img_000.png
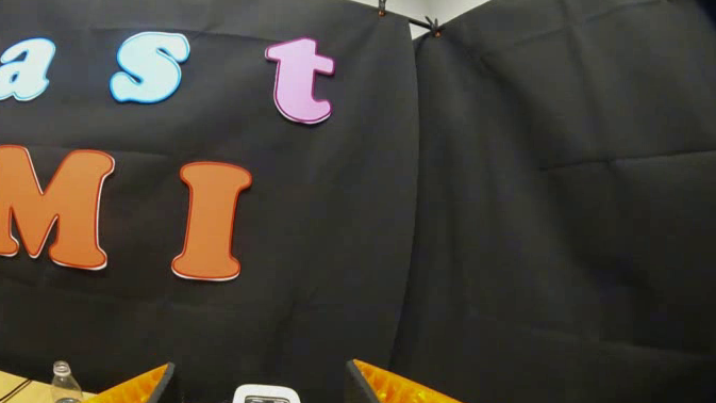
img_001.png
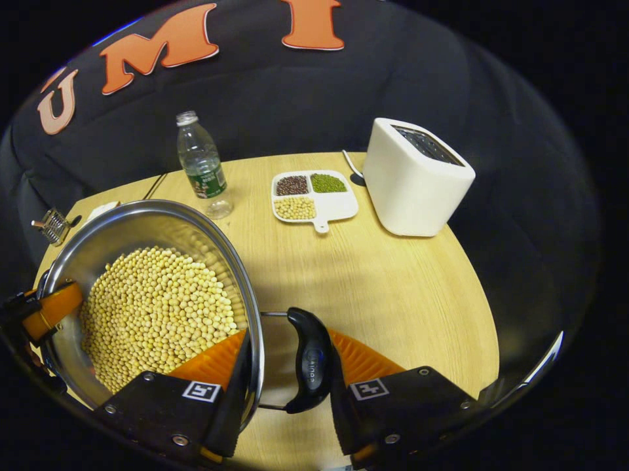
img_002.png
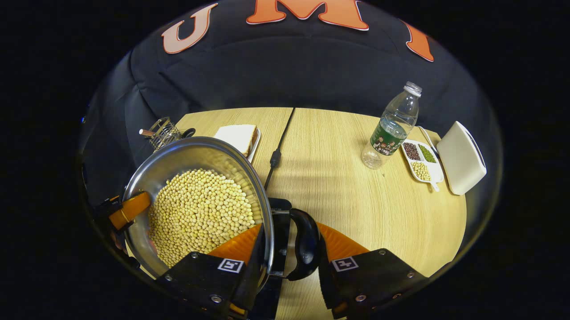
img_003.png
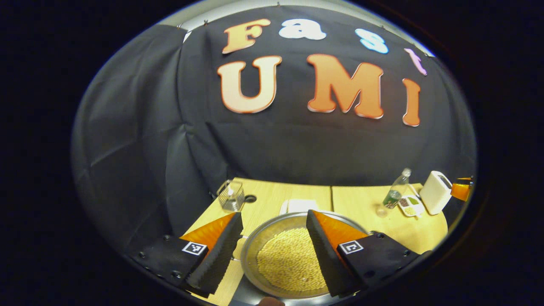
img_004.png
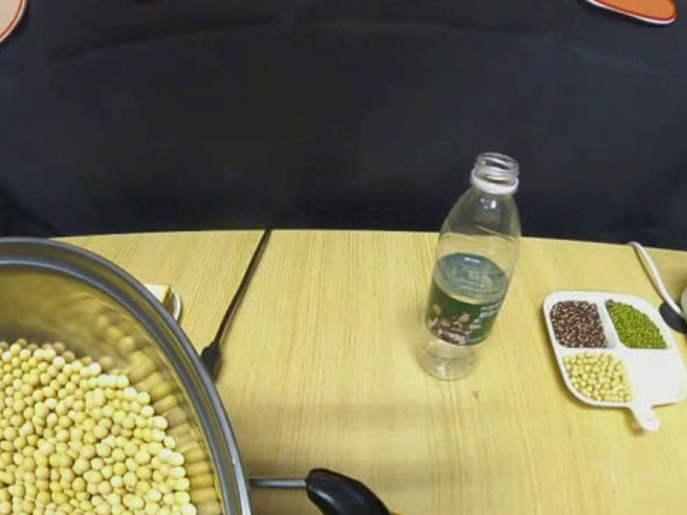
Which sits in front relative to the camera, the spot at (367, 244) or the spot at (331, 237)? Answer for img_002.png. the spot at (331, 237)
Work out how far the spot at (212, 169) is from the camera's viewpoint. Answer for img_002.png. approx. 0.219 m
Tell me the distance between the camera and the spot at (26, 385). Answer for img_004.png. approx. 0.185 m
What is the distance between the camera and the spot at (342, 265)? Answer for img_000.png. approx. 0.826 m
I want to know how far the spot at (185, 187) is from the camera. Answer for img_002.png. approx. 0.211 m
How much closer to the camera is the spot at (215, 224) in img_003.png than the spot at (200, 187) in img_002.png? 0.106 m
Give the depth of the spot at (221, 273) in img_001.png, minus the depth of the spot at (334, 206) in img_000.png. -0.651 m
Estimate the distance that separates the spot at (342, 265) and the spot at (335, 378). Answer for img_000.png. approx. 0.348 m
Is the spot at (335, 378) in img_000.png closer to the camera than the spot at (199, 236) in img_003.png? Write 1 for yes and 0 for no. 0
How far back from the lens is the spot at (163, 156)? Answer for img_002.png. approx. 0.183 m
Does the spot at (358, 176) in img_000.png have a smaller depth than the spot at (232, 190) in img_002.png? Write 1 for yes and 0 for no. 0
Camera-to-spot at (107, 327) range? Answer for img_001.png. approx. 0.127 m
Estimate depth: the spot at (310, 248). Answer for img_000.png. approx. 0.804 m
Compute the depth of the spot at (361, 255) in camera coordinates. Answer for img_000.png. approx. 0.848 m
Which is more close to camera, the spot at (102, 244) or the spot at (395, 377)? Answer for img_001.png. the spot at (395, 377)
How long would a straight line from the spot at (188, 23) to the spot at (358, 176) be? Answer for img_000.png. approx. 0.602 m
